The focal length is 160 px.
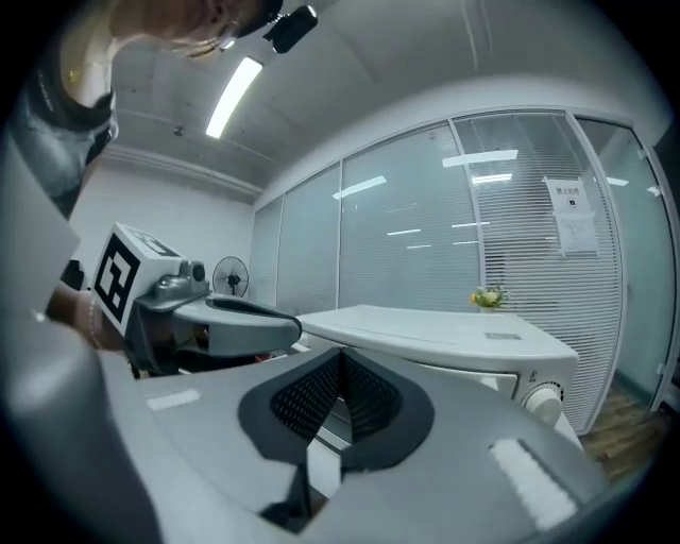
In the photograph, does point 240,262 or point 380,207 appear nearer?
point 380,207

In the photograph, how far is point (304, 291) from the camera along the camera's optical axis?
5.762 feet

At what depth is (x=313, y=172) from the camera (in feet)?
5.926

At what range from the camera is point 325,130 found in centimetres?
178.9

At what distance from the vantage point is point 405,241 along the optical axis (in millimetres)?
1096

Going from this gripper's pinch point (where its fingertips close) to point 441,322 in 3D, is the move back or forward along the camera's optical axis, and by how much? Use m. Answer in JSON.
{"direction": "forward", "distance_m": 0.146}

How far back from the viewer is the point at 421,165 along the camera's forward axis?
102.9cm

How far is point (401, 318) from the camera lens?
0.308 metres

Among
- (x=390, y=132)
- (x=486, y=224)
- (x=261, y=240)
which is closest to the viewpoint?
(x=486, y=224)

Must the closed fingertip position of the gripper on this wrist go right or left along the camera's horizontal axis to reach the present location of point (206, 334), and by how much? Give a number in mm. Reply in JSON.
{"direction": "left", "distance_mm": 90}

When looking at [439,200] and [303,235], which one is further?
[303,235]

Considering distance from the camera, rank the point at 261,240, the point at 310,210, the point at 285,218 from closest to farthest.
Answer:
the point at 310,210 < the point at 285,218 < the point at 261,240

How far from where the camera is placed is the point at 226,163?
234.9cm

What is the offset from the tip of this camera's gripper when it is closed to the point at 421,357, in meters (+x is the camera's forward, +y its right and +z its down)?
(0.052, 0.097, 0.046)

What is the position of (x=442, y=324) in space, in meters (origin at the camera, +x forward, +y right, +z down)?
(0.238, 0.171, 0.093)

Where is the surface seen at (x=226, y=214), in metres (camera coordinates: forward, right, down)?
(2.666, -2.256, -1.099)

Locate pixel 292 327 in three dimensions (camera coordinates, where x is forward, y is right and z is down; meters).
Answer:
(0.122, -0.039, 0.047)

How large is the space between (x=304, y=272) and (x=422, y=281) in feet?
4.049

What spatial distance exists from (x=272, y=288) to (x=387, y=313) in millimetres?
2188

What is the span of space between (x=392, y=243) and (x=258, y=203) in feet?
9.540

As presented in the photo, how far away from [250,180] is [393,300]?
3.407 meters

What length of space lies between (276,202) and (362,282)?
2.026 m

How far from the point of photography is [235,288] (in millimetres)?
2570

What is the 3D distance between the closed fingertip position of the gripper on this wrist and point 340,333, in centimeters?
12.8

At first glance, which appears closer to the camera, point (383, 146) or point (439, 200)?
point (439, 200)

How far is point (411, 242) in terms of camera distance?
1065 mm

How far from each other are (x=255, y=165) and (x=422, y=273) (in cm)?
351.3
